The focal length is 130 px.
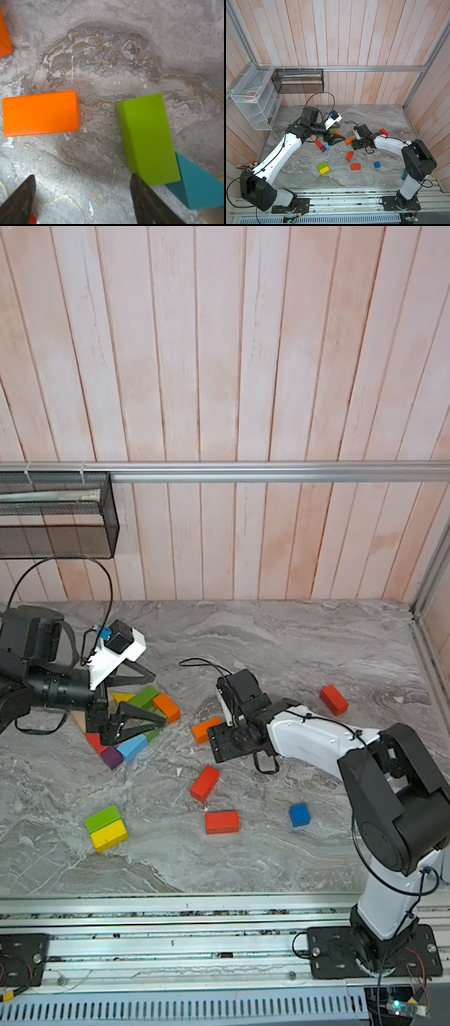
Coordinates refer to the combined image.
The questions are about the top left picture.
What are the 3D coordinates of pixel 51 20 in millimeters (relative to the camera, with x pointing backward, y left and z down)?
(-116, 61, -87)

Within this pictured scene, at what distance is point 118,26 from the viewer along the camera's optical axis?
5.01 inches

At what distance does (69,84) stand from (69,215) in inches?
4.79

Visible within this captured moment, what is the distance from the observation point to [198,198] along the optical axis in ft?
0.344

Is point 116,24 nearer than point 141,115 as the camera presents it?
No

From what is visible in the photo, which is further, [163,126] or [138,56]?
[138,56]

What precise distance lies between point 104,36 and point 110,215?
0.163m

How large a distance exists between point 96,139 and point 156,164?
0.053 meters

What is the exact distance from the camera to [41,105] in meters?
0.089

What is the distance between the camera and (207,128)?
5.52 inches

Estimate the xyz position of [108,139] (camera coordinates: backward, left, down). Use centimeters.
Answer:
(-12.4, 0.5, 2.5)

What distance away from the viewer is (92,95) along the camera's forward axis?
12.2cm

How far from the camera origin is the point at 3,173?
107mm

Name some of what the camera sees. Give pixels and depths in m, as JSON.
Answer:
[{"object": "orange brick", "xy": [41, 113], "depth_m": 0.089}, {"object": "green brick", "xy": [147, 137], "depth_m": 0.099}]

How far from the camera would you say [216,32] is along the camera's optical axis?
0.142 metres

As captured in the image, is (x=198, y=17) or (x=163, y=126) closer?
(x=163, y=126)

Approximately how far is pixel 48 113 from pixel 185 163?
0.349ft

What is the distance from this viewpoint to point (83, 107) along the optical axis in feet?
0.396
